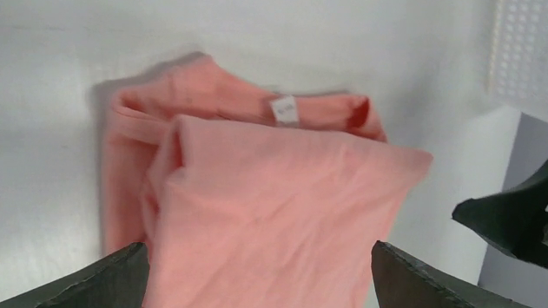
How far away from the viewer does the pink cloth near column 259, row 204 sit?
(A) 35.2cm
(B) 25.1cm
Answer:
B
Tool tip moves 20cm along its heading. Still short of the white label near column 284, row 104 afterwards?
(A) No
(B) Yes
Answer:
A
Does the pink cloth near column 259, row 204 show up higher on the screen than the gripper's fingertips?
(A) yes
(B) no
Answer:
A
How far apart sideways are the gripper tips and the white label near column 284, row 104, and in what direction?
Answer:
right 1.7cm
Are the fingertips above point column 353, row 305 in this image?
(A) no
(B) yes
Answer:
B
